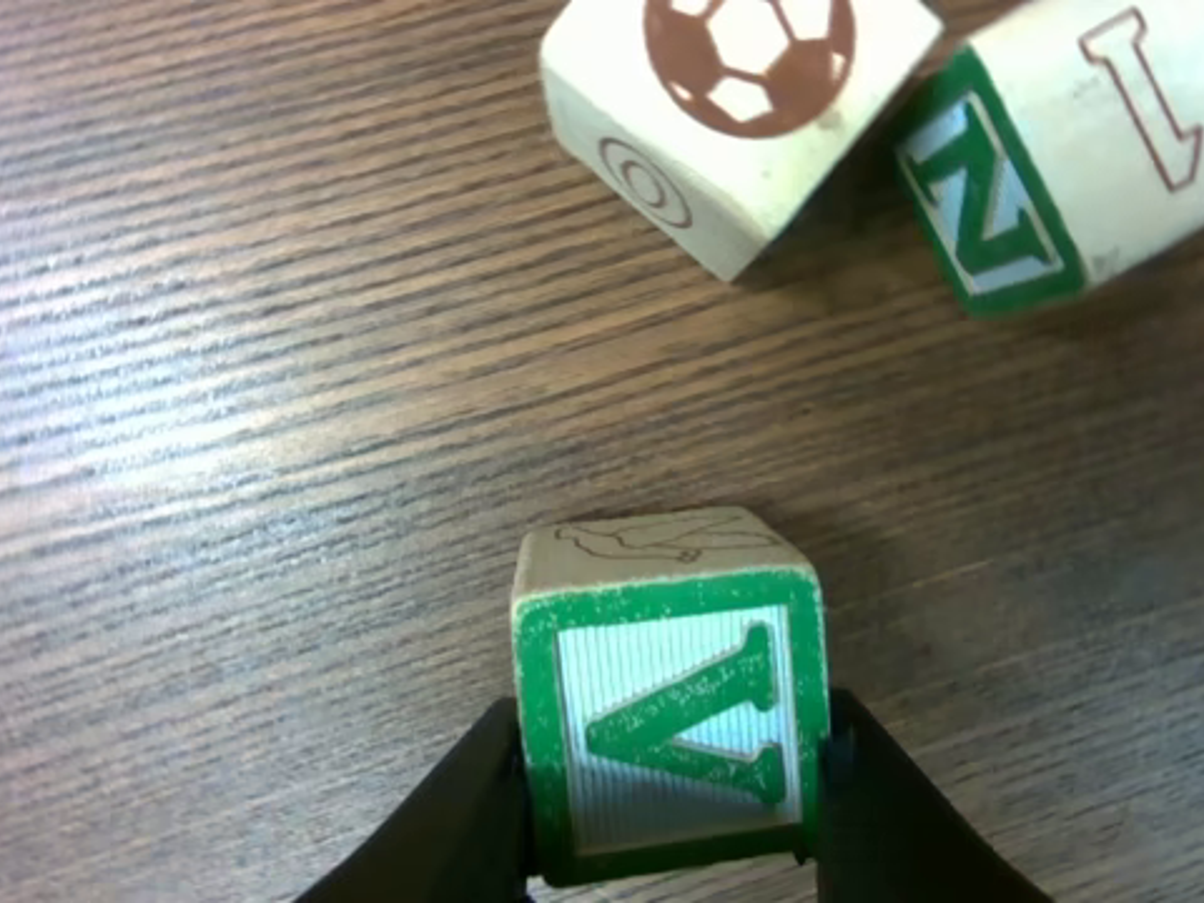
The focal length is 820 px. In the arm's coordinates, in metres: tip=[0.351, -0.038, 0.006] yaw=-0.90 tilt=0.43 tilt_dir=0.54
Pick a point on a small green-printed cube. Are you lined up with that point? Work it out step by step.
Small green-printed cube: pixel (668, 600)
Going straight down, the gripper lands at: (665, 741)
Error right in the picture ≈ 0.000 m
Error up in the picture ≈ 0.019 m
Picture right, in the arm's axes = (cos(yaw), sin(yaw)) = (cos(-0.90), sin(-0.90)) = (0.622, -0.783)
Picture up, in the arm's axes = (-sin(yaw), cos(yaw)) = (0.783, 0.622)
Move = error right · picture right + error up · picture up = 0.000 · (0.622, -0.783) + 0.019 · (0.783, 0.622) = (0.015, 0.012) m
New position = tip + move = (0.351, -0.038) + (0.015, 0.012) = (0.366, -0.026) m
Length of the move = √(0.015² + 0.012²) = 0.019 m
Lined up (within 0.02 m)? 0.019 < 0.02, so yes
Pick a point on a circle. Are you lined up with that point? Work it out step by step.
Circle: pixel (753, 58)
Going straight down, the gripper lands at: (665, 741)
Error right in the picture ≈ 0.008 m
Error up in the picture ≈ 0.074 m
Picture right, in the arm's axes = (cos(yaw), sin(yaw)) = (cos(-0.90), sin(-0.90)) = (0.622, -0.783)
Picture up, in the arm's axes = (-sin(yaw), cos(yaw)) = (0.783, 0.622)
Move = error right · picture right + error up · picture up = 0.008 · (0.622, -0.783) + 0.074 · (0.783, 0.622) = (0.063, 0.040) m
New position = tip + move = (0.351, -0.038) + (0.063, 0.040) = (0.414, 0.002) m
Length of the move = √(0.063² + 0.040²) = 0.075 m
Lined up (within 0.02 m)? 0.075 ≥ 0.02, so no
